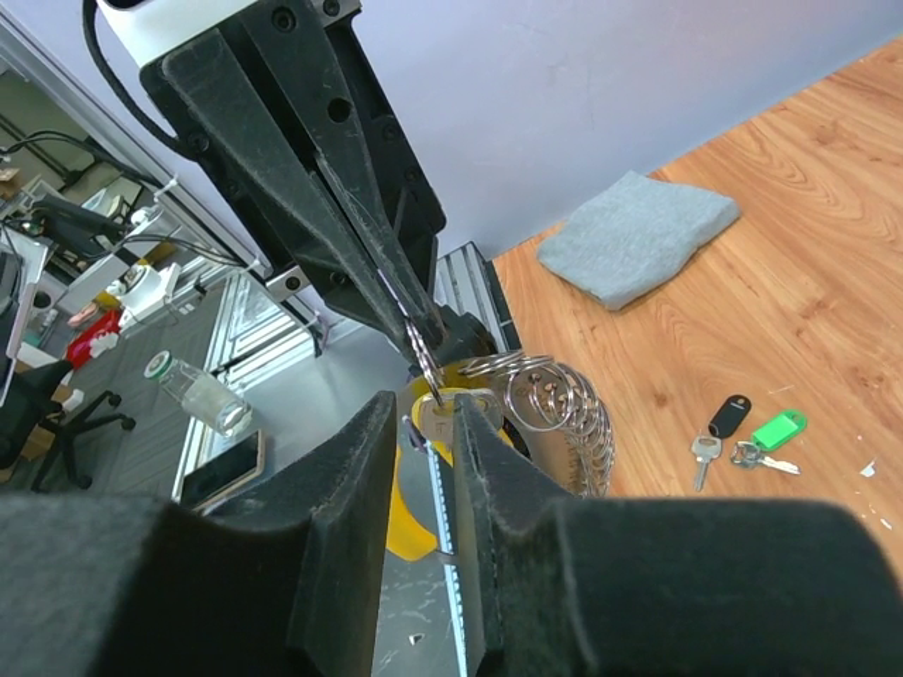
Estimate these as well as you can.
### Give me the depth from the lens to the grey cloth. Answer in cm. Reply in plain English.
Depth: 67.3 centimeters.

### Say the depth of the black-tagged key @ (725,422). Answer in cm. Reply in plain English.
That's 49.8 centimeters.

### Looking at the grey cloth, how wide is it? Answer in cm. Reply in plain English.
It measures about 18.9 centimeters.

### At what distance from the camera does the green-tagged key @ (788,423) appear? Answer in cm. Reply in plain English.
Its depth is about 47.0 centimeters.

